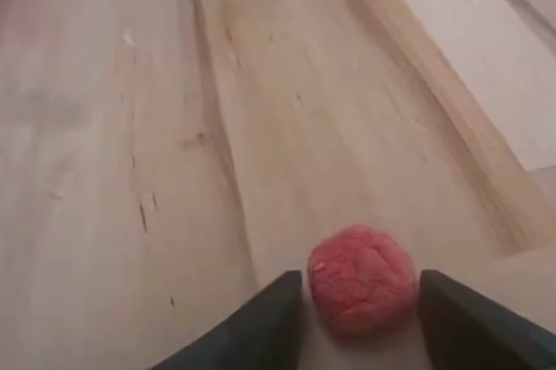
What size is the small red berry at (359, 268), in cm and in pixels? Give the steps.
True size ~ 2.6 cm
Endpoints: (348, 227), (376, 331)
Size in pixels = sqrt((376 - 348)**2 + (331 - 227)**2) = 108 px
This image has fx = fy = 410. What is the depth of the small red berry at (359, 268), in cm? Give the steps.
Distance = focal length * true size / size in pixels = 410 * 2.6 / 108 = 9.9 cm
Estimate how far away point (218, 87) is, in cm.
14.6
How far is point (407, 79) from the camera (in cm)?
14.5
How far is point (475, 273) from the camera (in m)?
0.106
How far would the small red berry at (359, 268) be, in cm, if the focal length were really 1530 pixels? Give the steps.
Distance = focal length * true size / size in pixels = 1530 * 2.6 / 108 = 36.8 cm
